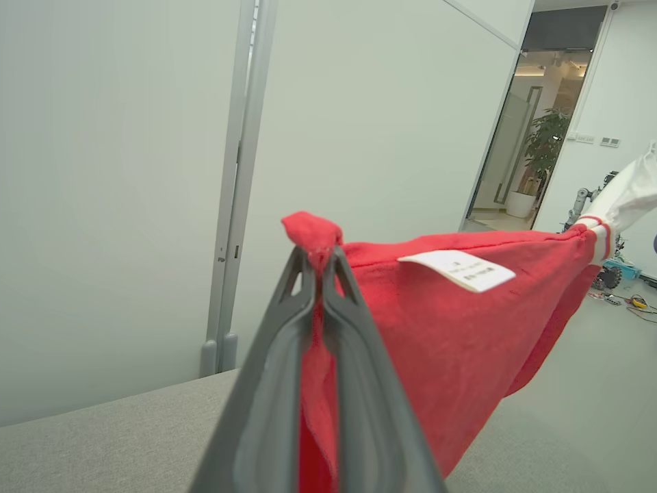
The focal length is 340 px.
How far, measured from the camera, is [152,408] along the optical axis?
0.442 m

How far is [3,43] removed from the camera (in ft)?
1.065

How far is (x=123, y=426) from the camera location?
40.6 cm

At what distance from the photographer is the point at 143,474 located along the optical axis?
14.08 inches
